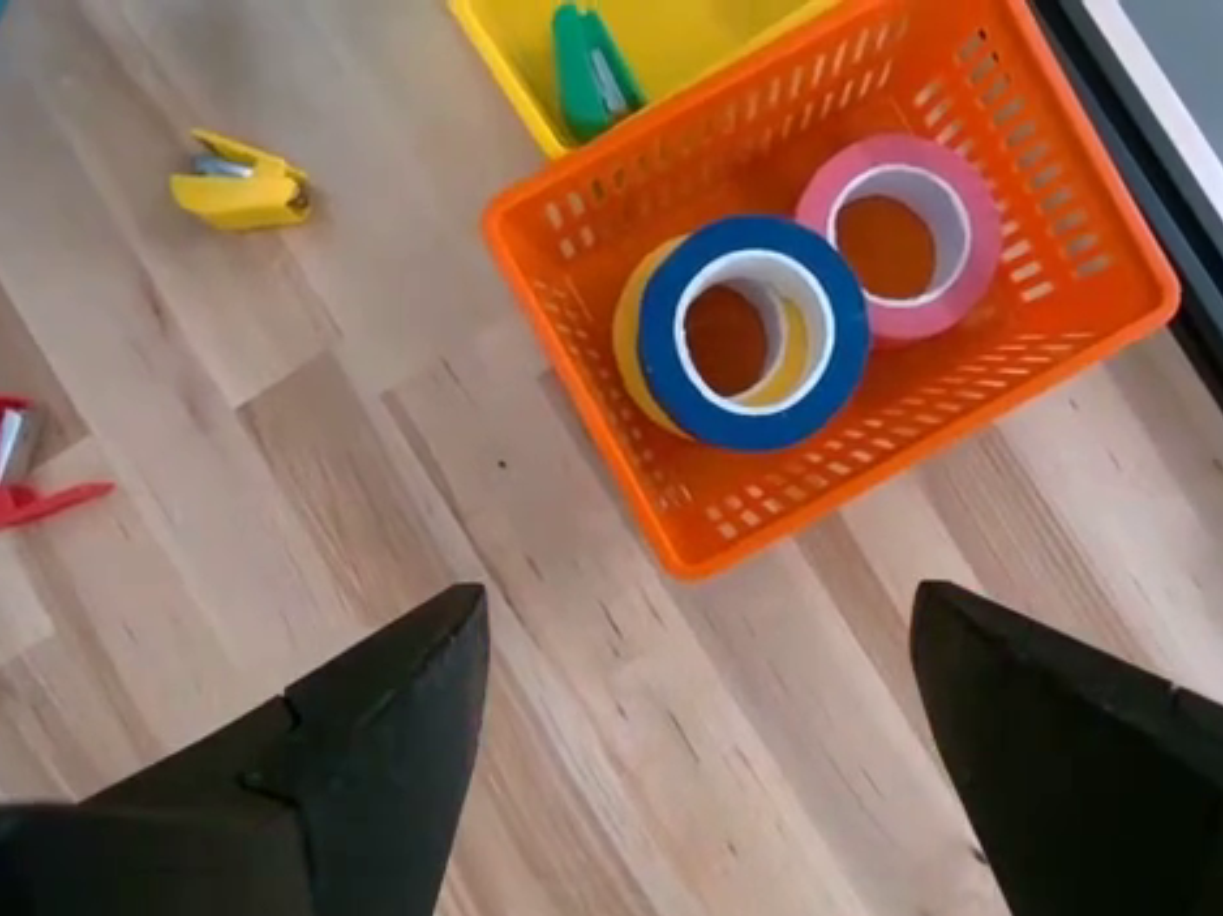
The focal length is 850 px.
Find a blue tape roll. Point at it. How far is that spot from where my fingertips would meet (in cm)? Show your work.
Where the fingertips would meet: pixel (717, 615), depth ≈ 10.9 cm
Blue tape roll: pixel (760, 249), depth ≈ 22.3 cm
Forward = object depth - fingertip depth = 22.3 - 10.9 = 11.4 cm
Right of the fingertips ≈ 2.2 cm
Down from the fingertips ≈ -7.7 cm
Distance = √(forward² + right² + down²) = √(11.4² + 2.2² + (-7.7)²) = 13.9 cm
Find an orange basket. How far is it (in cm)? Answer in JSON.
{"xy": [934, 69], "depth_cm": 24.9}
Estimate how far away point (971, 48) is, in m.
0.234
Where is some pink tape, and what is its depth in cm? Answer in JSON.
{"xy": [898, 168], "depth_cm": 24.6}
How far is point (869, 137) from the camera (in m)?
0.272
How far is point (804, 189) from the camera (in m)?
0.248
